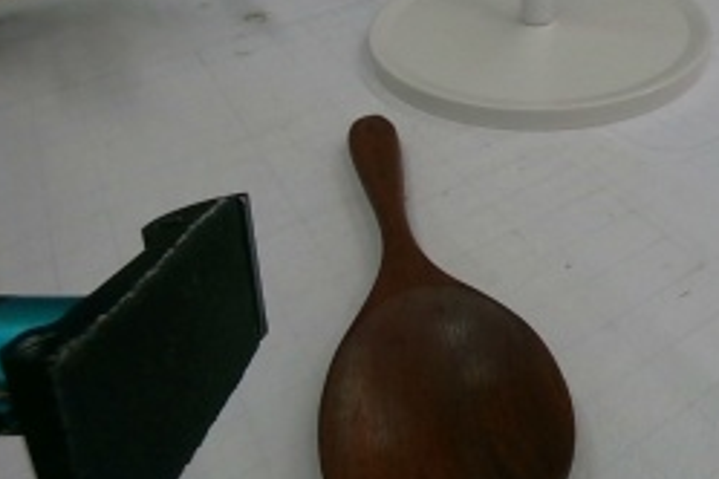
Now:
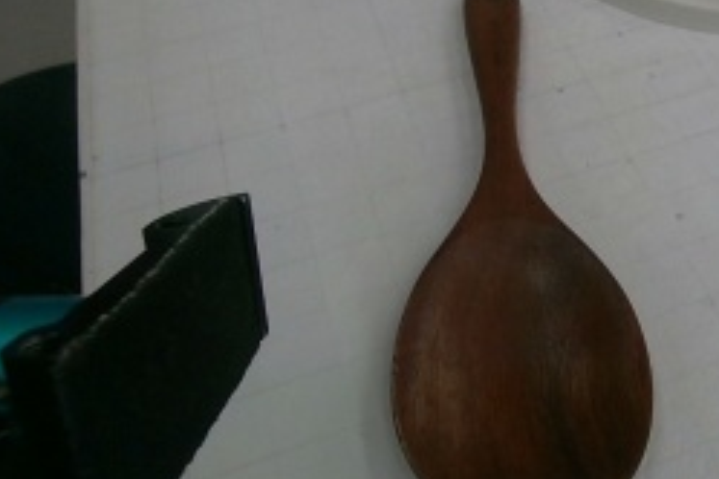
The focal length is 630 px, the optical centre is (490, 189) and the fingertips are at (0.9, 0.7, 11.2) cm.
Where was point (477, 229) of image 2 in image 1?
[384, 304]
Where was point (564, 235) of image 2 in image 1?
[467, 292]
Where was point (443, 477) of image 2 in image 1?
out of view
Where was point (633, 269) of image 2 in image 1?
[537, 316]
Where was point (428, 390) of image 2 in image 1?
[358, 453]
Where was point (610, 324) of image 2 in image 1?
[524, 361]
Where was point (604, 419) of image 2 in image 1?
[535, 441]
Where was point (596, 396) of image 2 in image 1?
[523, 424]
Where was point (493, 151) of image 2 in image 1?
[390, 240]
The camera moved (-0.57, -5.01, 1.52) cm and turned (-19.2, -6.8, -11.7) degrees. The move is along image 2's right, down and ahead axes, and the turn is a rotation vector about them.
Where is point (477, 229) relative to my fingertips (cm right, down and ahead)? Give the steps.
Match in image 1: (384, 304)
Lens distortion: small
With the camera's turn undone = (384, 304) rotated by (19.2, 6.8, 11.7) degrees = (461, 76)
Shift in y = 76 - 229 = -153 px
Pixels from centre = 76 - 189 = -113 px
Depth = (focal length * move down - pixels from centre * move ahead) / shift = (630 * (-5.01) - (-113) * 1.52) / (-153) = (-3156.3 - (-171.76)) / (-153) = -2984.54 / (-153) = 19.5 cm
Right of the camera = (x - centre x) * depth / focal length = (477 - 490) * 19.5 / 630 = -0.4 cm
Down from the camera = (y - centre y) * depth / focal length = (229 - 189) * 19.5 / 630 = 1.2 cm
Offset = (right, down, depth) - fingertips = (-0.4, 1.2, 19.5) - (0.9, 0.7, 11.2) = (-1.3, 0.5, 8.3) cm
If I closed now, would that point be between the fingertips? no
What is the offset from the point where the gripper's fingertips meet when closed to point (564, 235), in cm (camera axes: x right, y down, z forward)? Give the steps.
Match in image 1: (467, 292)
Lens distortion: small
With the camera's turn undone = (467, 292) rotated by (19.2, 6.8, 11.7) degrees = (543, 81)
Shift in y = 81 - 235 = -154 px
Pixels from centre = 81 - 189 = -108 px
Depth = (focal length * move down - pixels from centre * move ahead) / shift = (630 * (-5.01) - (-108) * 1.52) / (-154) = (-3156.3 - (-164.16)) / (-154) = -2992.14 / (-154) = 19.4 cm
Right of the camera = (x - centre x) * depth / focal length = (564 - 490) * 19.4 / 630 = 2.3 cm
Down from the camera = (y - centre y) * depth / focal length = (235 - 189) * 19.4 / 630 = 1.4 cm
Offset = (right, down, depth) - fingertips = (2.3, 1.4, 19.4) - (0.9, 0.7, 11.2) = (1.4, 0.7, 8.2) cm
If I closed now, would that point be between the fingertips? no
